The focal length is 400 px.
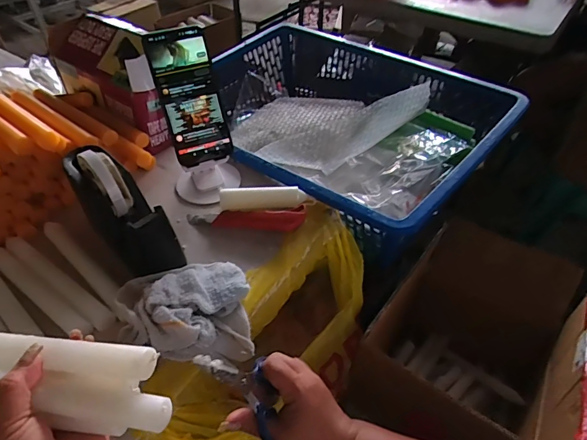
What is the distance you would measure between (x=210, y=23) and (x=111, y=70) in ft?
6.028

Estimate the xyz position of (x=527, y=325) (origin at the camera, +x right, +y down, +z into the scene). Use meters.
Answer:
(0.476, 0.214, 0.812)

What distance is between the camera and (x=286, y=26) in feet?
3.035

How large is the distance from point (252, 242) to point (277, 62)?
599 millimetres

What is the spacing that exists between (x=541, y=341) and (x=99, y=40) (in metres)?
0.986

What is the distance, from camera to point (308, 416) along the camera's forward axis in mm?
363

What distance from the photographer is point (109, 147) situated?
1.909 ft

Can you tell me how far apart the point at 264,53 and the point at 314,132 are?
0.342 metres

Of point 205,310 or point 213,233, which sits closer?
point 205,310

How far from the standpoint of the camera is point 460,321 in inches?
37.26

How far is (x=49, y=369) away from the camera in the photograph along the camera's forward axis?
284mm

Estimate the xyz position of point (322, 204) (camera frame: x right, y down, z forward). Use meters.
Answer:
(0.040, -0.021, 0.549)

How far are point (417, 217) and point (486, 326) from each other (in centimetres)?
54.5

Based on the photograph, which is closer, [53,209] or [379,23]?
[53,209]

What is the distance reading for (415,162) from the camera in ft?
2.204

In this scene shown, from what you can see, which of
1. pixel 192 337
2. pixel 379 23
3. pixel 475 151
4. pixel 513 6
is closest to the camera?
pixel 192 337

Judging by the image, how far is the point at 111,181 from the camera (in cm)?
43.7

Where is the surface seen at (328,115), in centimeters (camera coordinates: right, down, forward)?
(6.8, -20.2, 76.9)

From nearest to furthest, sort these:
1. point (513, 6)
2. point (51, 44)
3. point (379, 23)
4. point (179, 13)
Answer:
1. point (51, 44)
2. point (513, 6)
3. point (379, 23)
4. point (179, 13)

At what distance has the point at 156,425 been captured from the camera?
0.874 ft

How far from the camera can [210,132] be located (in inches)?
20.80

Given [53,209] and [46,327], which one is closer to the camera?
[46,327]

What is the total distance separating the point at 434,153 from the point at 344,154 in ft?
0.504
